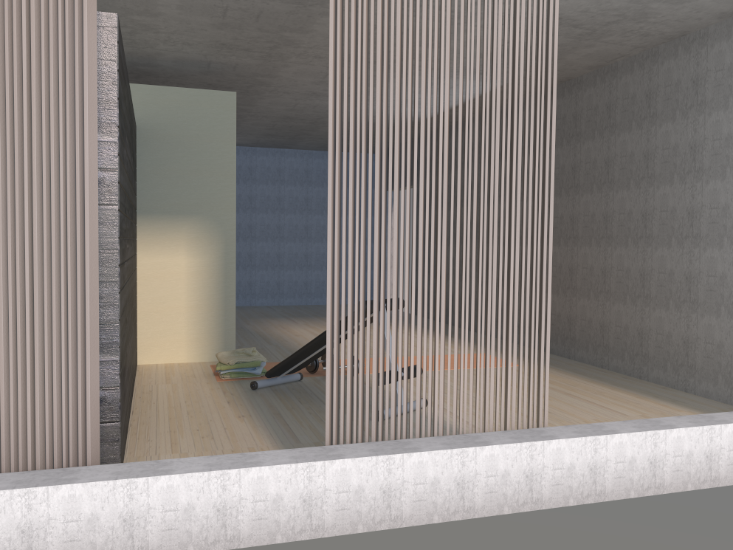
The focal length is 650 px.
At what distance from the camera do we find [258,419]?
415 centimetres

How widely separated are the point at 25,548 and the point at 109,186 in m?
1.52

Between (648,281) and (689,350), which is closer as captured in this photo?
(689,350)

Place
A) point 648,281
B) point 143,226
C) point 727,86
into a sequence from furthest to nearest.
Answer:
point 143,226, point 648,281, point 727,86

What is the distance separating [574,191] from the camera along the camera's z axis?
21.1 feet

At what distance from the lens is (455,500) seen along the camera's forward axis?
278 centimetres

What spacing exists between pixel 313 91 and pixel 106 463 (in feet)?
16.6

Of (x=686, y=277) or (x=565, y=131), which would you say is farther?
(x=565, y=131)

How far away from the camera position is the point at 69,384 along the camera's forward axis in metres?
2.49

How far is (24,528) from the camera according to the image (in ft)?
7.46

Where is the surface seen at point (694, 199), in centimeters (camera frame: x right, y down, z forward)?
(250, -57, 501)

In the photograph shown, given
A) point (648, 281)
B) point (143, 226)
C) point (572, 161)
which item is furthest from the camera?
point (572, 161)

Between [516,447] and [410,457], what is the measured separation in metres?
0.49

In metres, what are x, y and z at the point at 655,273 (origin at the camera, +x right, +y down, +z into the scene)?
(2.38, -0.01, 5.39)

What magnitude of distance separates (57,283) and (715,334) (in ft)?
14.5

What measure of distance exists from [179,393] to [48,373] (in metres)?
2.41

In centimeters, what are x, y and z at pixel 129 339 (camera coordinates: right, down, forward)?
(-150, 41, 414)

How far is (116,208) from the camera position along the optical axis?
2981 mm

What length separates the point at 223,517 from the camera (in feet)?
8.15

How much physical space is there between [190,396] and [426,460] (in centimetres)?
251

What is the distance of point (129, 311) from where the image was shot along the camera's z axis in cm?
415

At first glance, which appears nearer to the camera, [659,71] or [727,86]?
[727,86]

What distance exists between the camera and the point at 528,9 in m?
3.01
